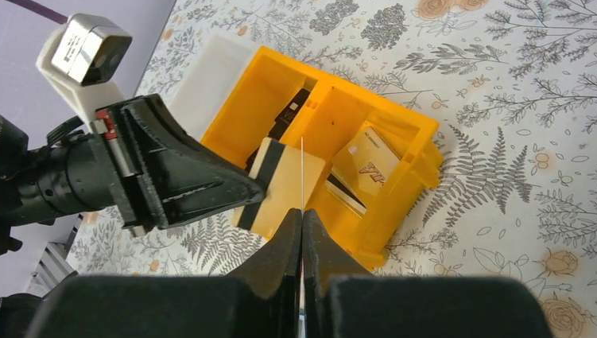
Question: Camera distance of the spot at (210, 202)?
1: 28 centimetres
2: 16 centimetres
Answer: 1

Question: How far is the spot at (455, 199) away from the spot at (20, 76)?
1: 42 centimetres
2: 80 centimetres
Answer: 2

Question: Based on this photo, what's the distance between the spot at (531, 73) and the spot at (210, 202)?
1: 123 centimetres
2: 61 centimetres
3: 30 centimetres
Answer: 3

